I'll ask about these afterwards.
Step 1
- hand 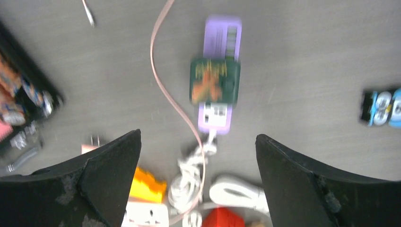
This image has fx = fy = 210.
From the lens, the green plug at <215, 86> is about twenty-three centimetres away.
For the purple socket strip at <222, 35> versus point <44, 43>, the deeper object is point <44, 43>.
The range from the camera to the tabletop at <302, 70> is thirty centimetres.
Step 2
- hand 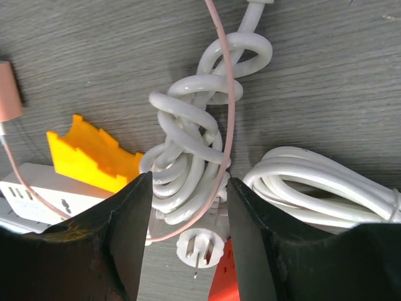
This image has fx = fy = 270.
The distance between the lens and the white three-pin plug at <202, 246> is eighteen centimetres.
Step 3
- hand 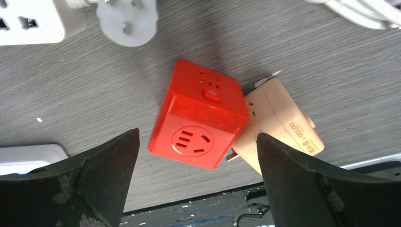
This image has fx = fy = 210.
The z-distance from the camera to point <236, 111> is fourteen centimetres.
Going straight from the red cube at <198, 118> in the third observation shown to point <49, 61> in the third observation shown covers fifteen centimetres.
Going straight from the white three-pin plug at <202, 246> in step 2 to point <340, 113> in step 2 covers twelve centimetres.
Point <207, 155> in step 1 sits thirty-four centimetres from the camera.
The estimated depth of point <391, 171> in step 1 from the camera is thirty-three centimetres.
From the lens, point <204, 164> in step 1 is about thirty-two centimetres away.
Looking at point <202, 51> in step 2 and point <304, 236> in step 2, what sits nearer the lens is point <304, 236> in step 2.
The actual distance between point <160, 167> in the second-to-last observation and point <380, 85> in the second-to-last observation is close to thirteen centimetres.
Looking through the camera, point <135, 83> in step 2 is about eighteen centimetres away.
